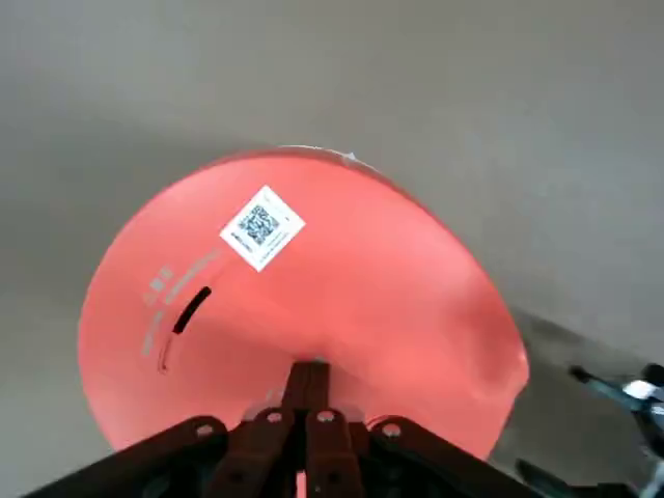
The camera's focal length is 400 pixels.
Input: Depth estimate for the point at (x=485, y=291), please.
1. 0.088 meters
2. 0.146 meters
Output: 2
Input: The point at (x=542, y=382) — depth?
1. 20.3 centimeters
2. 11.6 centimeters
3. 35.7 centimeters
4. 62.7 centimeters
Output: 3
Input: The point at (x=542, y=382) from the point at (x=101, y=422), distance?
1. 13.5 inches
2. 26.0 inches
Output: 1
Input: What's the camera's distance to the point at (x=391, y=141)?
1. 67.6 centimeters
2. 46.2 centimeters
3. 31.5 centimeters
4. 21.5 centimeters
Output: 3
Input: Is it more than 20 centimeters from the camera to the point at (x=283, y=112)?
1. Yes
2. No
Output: 1
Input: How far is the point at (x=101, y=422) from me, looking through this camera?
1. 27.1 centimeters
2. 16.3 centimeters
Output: 2
